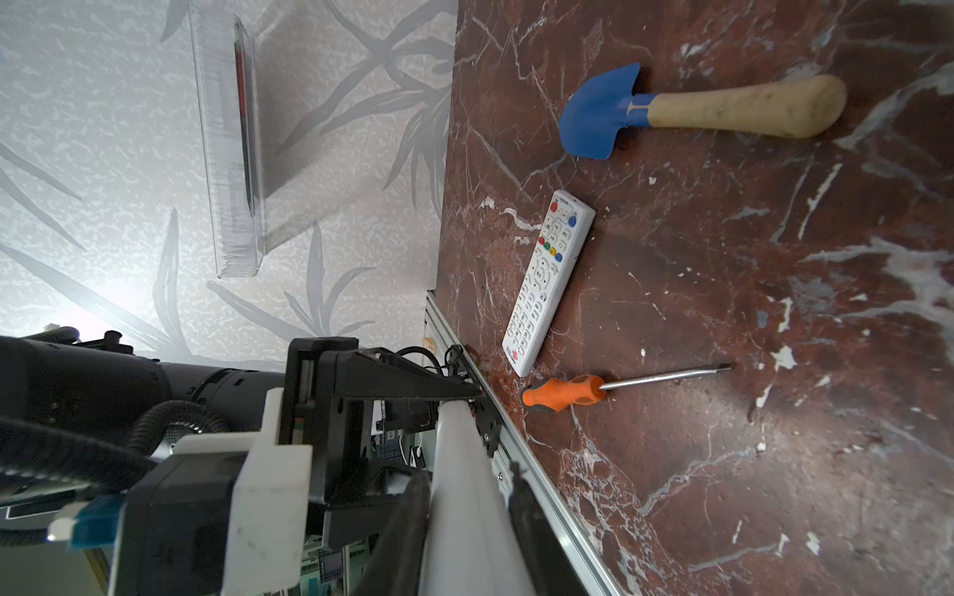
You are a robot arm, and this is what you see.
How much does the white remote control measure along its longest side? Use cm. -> 18.2
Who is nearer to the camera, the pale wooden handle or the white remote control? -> pale wooden handle
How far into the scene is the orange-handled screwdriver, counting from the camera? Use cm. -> 30.8
